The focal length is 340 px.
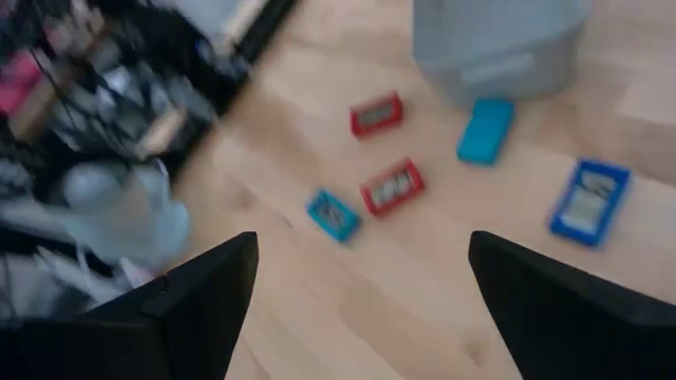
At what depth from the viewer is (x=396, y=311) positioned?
1.028 feet

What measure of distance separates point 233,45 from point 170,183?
283 millimetres

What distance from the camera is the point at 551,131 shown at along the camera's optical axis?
30.7cm

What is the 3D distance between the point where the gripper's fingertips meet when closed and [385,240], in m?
0.245

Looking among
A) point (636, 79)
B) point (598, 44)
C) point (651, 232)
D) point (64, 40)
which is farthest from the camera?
point (64, 40)

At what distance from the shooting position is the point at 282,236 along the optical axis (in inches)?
16.61

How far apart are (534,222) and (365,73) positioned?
285 mm

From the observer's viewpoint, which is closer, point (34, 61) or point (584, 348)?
point (584, 348)

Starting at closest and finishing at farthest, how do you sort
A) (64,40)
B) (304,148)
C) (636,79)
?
(636,79) → (304,148) → (64,40)

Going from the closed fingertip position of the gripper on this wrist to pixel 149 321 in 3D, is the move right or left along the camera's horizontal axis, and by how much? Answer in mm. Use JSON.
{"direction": "left", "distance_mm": 41}

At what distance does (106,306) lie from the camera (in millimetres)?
62

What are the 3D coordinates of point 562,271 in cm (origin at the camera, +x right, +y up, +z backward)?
(5.0, -1.9, -7.6)

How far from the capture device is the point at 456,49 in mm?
397

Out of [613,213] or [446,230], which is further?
[446,230]

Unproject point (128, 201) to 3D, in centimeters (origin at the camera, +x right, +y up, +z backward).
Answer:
(-25.9, -1.7, -42.4)

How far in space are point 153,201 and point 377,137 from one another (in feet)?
1.208

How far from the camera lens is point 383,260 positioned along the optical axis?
0.341m

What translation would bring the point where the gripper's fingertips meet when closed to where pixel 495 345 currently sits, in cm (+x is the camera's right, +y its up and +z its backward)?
(11.2, -10.4, -15.5)

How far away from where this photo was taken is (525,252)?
87 mm

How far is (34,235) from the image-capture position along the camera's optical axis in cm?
50.2

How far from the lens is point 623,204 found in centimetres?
25.8

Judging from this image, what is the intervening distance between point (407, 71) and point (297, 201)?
0.695 ft

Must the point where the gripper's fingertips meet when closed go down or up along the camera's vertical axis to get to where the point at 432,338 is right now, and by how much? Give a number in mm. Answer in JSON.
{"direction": "down", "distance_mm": 109}

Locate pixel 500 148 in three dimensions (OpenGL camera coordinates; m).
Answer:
(0.155, 0.037, -0.325)

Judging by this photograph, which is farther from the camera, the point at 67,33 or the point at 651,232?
the point at 67,33

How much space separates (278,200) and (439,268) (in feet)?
0.748

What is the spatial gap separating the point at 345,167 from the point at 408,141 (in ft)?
0.262
